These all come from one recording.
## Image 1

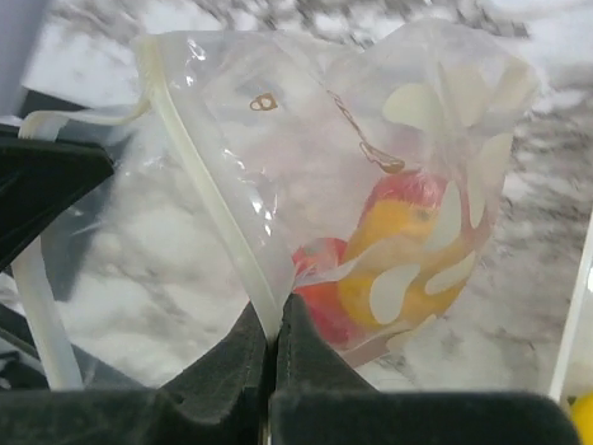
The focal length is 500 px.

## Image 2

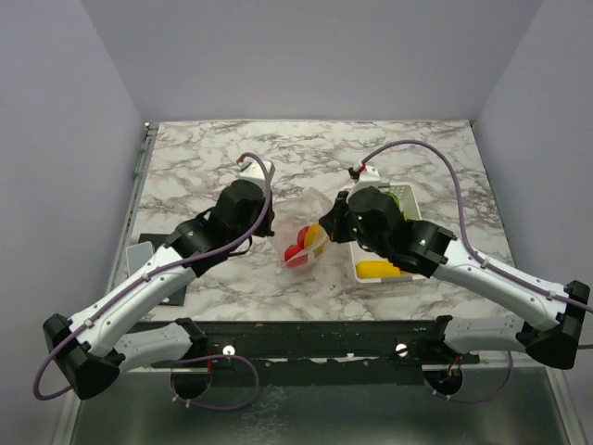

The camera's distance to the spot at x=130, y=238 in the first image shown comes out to 20 inches.
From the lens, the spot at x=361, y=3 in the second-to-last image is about 17 inches away.
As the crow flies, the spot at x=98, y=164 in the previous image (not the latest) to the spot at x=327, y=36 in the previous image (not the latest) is 12 inches.
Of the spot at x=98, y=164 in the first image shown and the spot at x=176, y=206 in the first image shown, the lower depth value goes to the spot at x=98, y=164 in the first image shown.
